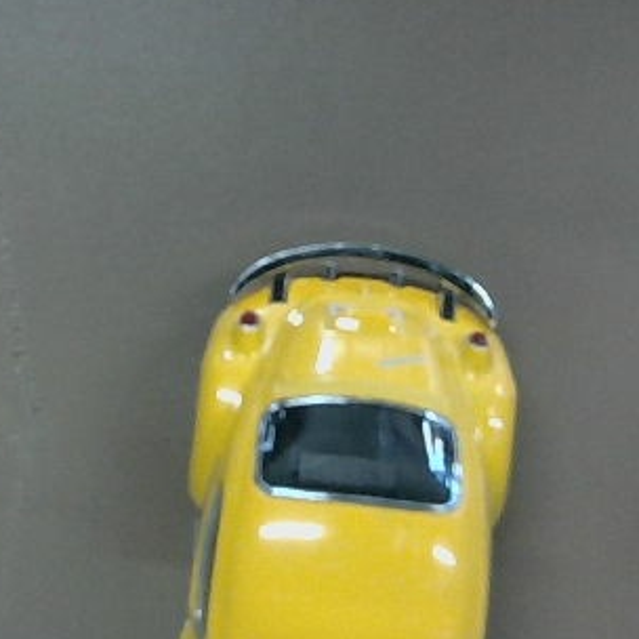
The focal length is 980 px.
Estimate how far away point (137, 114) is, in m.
0.16
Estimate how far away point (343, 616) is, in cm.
12.3
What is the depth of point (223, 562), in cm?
12.7
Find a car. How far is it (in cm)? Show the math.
Location: (352, 450)
Edge pixels: (194, 546), (489, 570)
Span in the image = sqrt((489 - 194)^2 + (570 - 546)^2) = 296 px
Physical span ≈ 4.0 cm
Distance from the camera = focal length * physical span / span in the image = 980 * 4.0 / 296 = 13.2 cm
